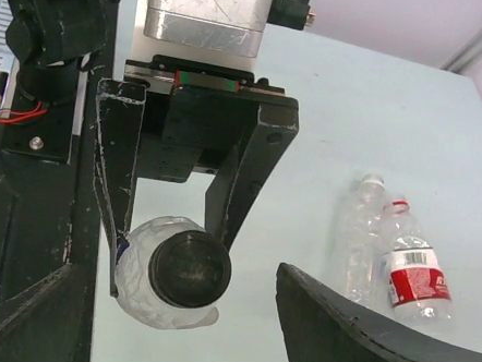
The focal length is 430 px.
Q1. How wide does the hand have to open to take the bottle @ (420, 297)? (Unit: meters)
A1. 0.061 m, roughly.

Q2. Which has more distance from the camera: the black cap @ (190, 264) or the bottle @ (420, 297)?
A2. The bottle is further.

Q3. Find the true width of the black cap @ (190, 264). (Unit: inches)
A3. Roughly 1.2 in.

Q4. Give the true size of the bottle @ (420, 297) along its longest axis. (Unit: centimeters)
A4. I'd put the bottle @ (420, 297) at 15.4 cm.

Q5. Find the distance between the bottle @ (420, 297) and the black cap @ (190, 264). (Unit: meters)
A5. It's about 0.428 m.

